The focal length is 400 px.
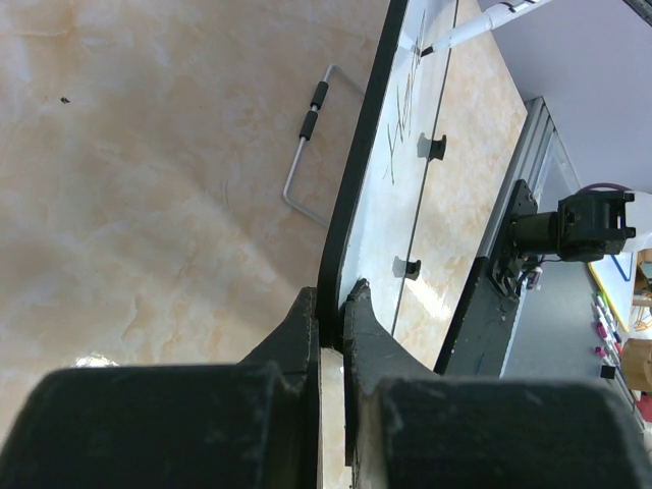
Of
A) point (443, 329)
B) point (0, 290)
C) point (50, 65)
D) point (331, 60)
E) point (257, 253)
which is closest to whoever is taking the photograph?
point (0, 290)

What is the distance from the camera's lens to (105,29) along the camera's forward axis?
0.25 metres

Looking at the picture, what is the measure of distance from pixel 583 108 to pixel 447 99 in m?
0.38

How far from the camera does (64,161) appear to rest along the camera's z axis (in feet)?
0.76

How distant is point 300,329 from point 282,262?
0.762 feet

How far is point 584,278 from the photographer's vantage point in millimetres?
822

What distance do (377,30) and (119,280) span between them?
1.216 feet

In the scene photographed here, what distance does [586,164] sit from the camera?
0.82 meters

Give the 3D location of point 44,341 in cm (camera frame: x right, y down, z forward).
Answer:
(-16.0, 5.4, 21.9)

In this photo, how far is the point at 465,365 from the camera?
502 mm

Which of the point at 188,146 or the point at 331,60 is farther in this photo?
the point at 331,60

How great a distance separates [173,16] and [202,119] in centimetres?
7.4

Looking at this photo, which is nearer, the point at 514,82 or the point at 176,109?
the point at 176,109

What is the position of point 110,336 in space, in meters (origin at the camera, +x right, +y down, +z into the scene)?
(-0.135, 0.056, 0.242)

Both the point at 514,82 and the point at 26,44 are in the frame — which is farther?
the point at 514,82

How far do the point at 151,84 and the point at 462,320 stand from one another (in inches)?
16.86

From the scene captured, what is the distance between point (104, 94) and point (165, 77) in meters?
0.04

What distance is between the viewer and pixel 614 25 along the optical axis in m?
0.61

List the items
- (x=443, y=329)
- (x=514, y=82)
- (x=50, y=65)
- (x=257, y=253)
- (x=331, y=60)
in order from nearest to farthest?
(x=50, y=65) < (x=257, y=253) < (x=331, y=60) < (x=443, y=329) < (x=514, y=82)

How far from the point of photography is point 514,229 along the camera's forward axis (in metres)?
0.60

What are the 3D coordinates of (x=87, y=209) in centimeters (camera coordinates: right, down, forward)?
(-14.7, -2.2, 23.8)

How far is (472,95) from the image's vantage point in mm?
573

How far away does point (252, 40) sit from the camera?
0.33 m
